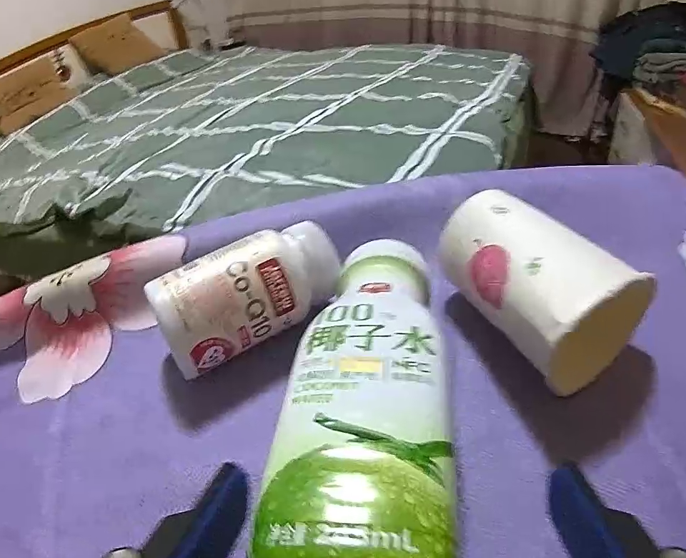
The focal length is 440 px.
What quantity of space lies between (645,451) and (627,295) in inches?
2.55

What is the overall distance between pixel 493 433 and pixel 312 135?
0.864 metres

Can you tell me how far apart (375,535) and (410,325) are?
0.071 m

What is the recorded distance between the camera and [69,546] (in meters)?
0.122

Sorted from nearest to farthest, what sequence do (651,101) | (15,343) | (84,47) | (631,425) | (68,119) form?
(631,425), (15,343), (651,101), (68,119), (84,47)

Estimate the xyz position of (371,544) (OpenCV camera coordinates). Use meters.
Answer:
(0.005, 0.051, 0.075)

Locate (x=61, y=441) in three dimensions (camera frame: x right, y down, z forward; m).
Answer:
(-0.133, 0.066, 0.162)

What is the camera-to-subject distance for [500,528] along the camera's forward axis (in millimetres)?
121

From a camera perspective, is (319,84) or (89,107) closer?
(319,84)

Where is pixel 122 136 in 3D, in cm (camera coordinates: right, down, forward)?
(-70.3, -47.7, 122.9)

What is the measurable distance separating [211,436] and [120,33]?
8.481ft

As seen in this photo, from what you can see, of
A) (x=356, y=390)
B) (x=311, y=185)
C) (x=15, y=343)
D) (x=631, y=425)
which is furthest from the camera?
(x=311, y=185)

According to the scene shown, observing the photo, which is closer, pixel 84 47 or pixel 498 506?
pixel 498 506

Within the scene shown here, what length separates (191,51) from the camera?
220.4cm

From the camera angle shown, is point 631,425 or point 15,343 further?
point 15,343

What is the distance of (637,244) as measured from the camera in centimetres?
23.5

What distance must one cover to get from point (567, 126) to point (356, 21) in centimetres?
153.9

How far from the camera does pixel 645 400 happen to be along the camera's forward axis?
0.154 metres

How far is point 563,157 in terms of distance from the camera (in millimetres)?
2310

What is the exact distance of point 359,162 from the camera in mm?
769

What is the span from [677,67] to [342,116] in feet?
5.464

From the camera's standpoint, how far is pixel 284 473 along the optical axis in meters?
0.095

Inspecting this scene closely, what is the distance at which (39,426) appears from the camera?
16.9 cm
